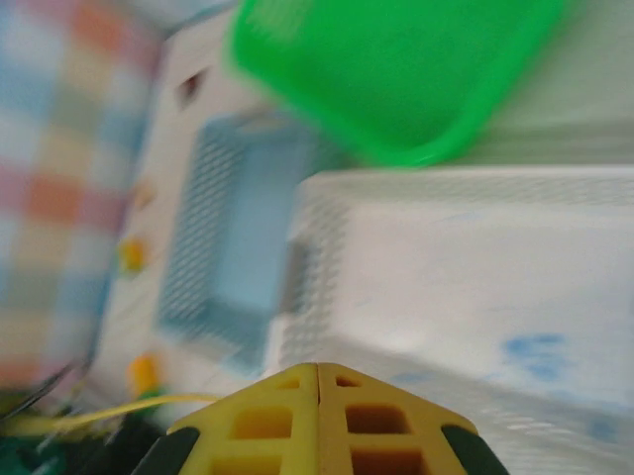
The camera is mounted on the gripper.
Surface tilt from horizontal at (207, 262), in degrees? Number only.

84

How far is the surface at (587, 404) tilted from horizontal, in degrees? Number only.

1

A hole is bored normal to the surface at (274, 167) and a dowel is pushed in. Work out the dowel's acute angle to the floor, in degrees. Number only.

90

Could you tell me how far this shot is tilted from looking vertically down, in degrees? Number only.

38

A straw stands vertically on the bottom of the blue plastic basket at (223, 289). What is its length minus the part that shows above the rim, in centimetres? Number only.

8.2

